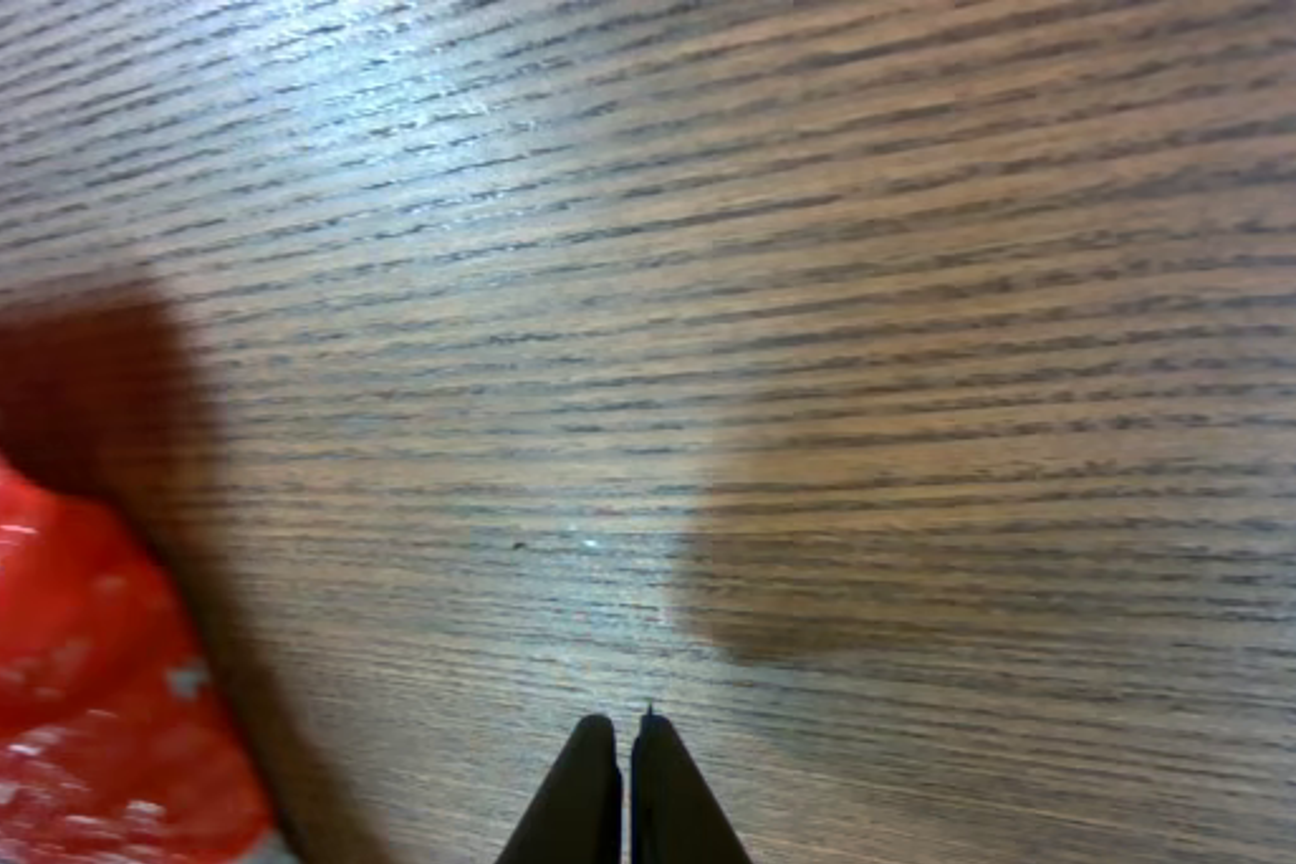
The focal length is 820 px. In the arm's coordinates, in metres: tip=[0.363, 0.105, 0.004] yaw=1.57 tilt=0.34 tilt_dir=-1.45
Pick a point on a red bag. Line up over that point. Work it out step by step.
Red bag: at (29, 721)
Where the gripper would land: (662, 666)
Offset right in the picture ~ -0.089 m
Offset up in the picture ~ -0.016 m
Picture right, in the arm's axes = (cos(yaw), sin(yaw)) = (cos(1.57), sin(1.57)) = (0.001, 1.000)
Picture up, in the arm's axes = (-sin(yaw), cos(yaw)) = (-1.000, 0.001)
Move = offset right * picture right + offset up * picture up = -0.089 * (0.001, 1.000) + (-0.016) * (-1.000, 0.001) = (0.016, -0.089) m
New position = tip + move = (0.363, 0.105) + (0.016, -0.089) = (0.379, 0.016) m
Distance to move = sqrt(0.016**2 + (-0.089)**2) = 0.090 m
Lined up before the move (within 0.02 m)? 0.090 >= 0.02, so no
